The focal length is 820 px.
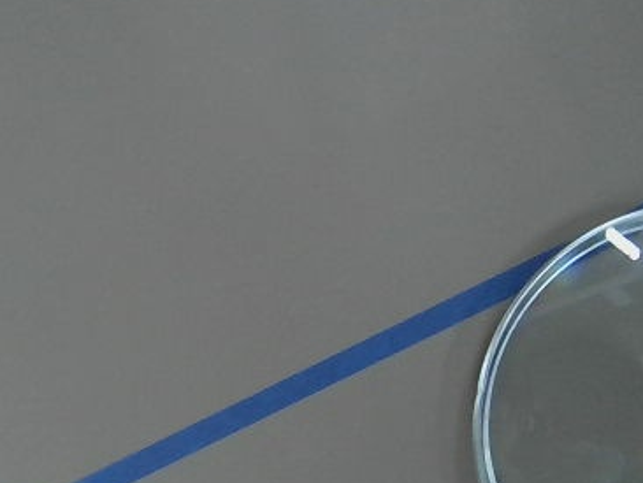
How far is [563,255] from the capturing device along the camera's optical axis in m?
0.328

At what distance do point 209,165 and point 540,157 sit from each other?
127mm

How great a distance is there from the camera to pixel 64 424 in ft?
0.978

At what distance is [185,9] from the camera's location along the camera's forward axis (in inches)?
12.23

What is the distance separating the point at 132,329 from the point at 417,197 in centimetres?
12.0

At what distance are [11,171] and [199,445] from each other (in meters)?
0.126

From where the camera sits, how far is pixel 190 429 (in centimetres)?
30.5

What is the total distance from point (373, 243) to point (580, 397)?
0.101 metres

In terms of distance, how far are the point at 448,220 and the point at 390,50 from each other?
0.226 feet

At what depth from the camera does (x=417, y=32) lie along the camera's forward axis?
32.3cm

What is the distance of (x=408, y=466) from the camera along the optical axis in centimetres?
31.7

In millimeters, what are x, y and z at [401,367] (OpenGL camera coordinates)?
(31, -49, -318)

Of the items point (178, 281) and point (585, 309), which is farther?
point (585, 309)

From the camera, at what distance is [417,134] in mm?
322

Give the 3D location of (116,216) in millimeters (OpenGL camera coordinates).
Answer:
(-77, 10, -304)

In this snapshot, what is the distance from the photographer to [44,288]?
0.299 meters

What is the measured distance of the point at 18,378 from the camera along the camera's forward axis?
0.972 ft

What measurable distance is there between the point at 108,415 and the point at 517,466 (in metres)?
0.159

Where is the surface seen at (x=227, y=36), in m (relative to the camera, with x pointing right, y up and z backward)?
(-0.036, 0.078, -0.313)

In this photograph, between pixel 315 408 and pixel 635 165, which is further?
pixel 635 165
